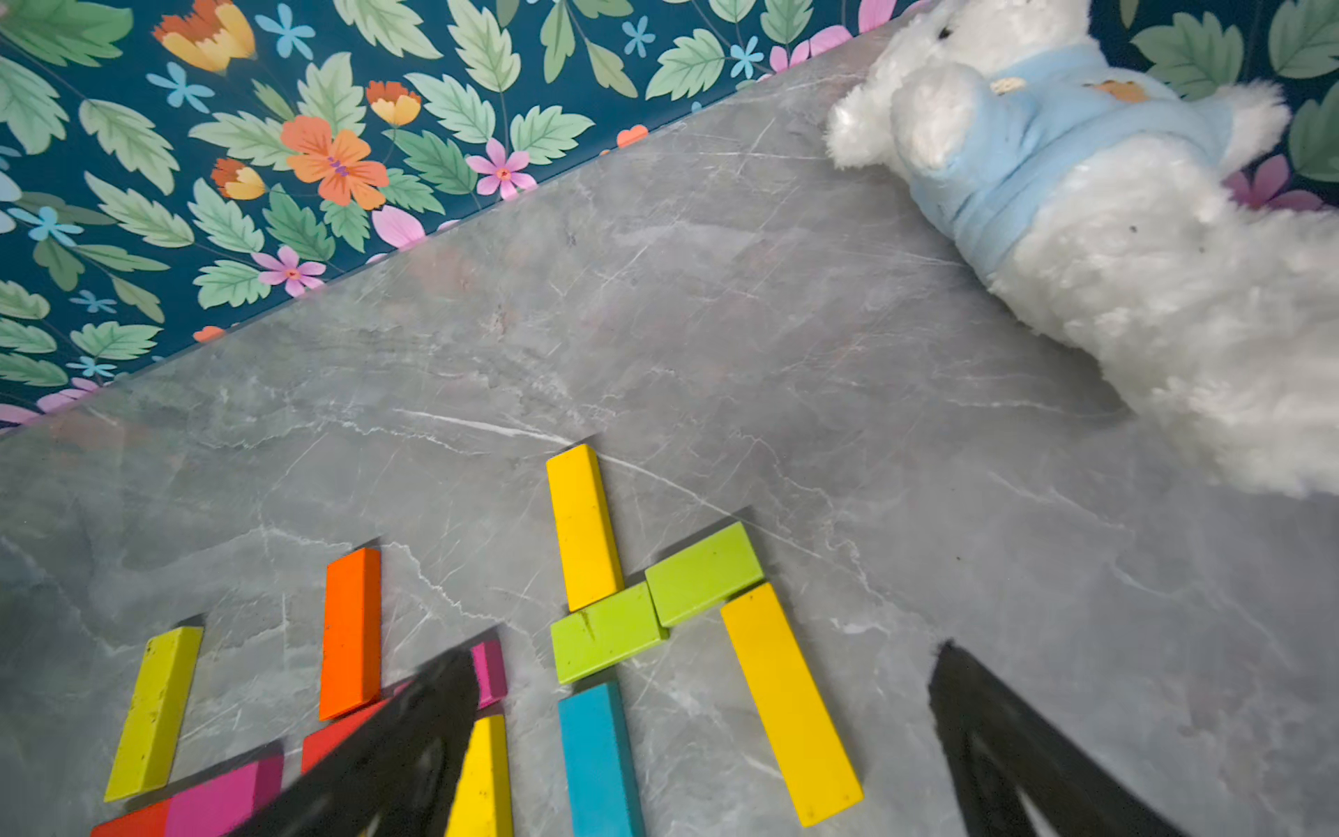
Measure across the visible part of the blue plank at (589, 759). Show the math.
True size ≈ 3.4 cm
Edges: (565, 763), (632, 753)
Size in pixels = sqrt((632 - 565)^2 + (763 - 753)^2) = 68 px
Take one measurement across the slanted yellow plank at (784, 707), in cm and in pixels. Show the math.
True size ≈ 3.0 cm
Edges: (760, 718), (818, 692)
Size in pixels = sqrt((818 - 760)^2 + (718 - 692)^2) = 64 px
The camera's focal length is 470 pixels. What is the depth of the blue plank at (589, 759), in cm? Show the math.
Depth = focal length * true size / size in pixels = 470 * 3.4 / 68 = 23.5 cm
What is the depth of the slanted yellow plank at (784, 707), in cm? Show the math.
Depth = focal length * true size / size in pixels = 470 * 3.0 / 64 = 22.0 cm
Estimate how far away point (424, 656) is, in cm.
29.1
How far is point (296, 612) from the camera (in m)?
0.330
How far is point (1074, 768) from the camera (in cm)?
6.5
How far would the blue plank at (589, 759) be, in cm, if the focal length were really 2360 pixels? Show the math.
Depth = focal length * true size / size in pixels = 2360 * 3.4 / 68 = 118.0 cm
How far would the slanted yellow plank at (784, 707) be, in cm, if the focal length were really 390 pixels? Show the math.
Depth = focal length * true size / size in pixels = 390 * 3.0 / 64 = 18.3 cm
